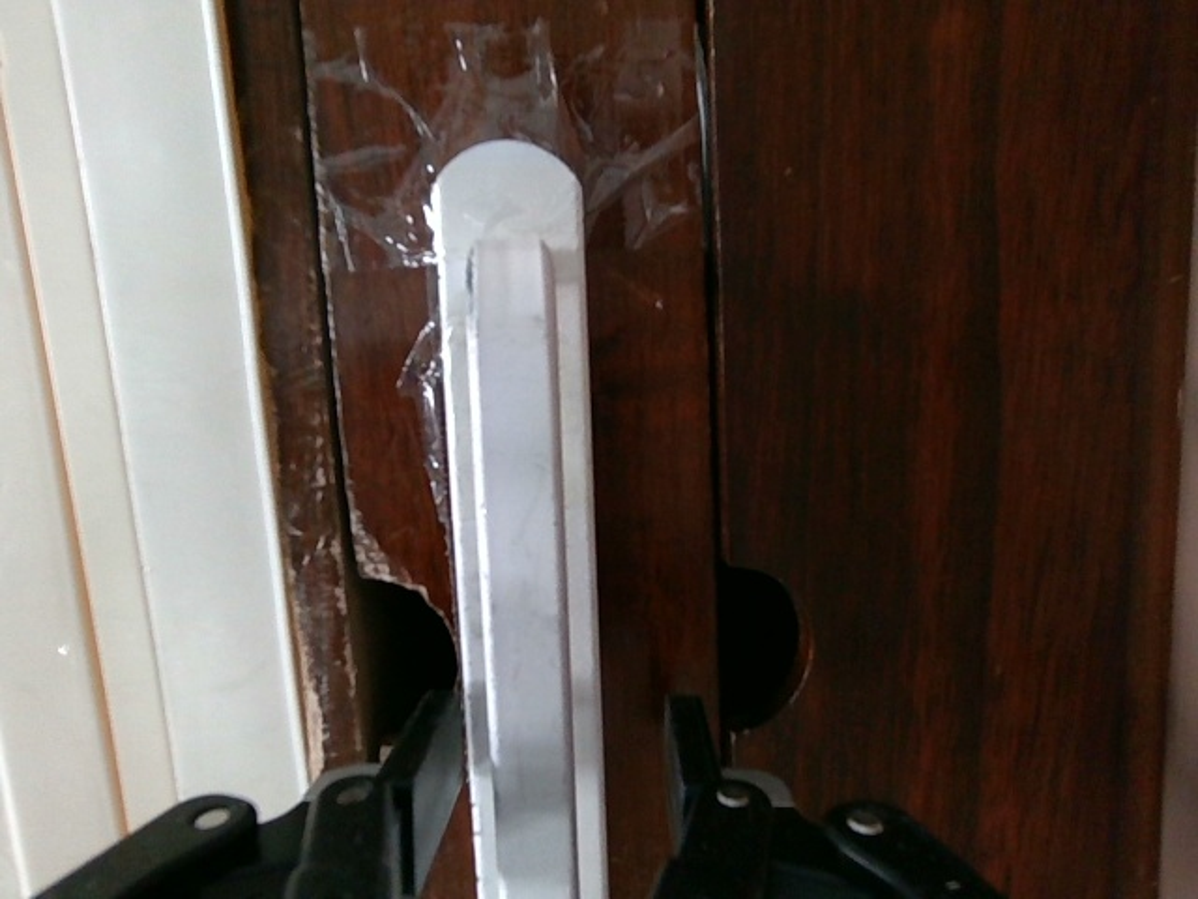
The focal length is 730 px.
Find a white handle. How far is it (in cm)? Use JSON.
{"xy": [515, 544], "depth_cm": 13.2}
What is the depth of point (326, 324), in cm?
14.9
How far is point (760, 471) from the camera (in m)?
0.16
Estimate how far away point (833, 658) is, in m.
0.17
